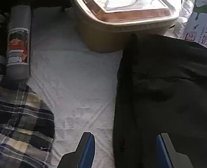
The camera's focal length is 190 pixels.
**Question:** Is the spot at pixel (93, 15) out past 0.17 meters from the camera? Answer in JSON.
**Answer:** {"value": true}

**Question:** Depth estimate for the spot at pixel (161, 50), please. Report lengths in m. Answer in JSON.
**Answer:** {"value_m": 0.246}

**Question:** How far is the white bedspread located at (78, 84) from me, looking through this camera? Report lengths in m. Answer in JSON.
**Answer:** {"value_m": 0.232}

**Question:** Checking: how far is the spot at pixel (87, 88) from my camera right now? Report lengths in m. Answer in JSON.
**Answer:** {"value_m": 0.229}

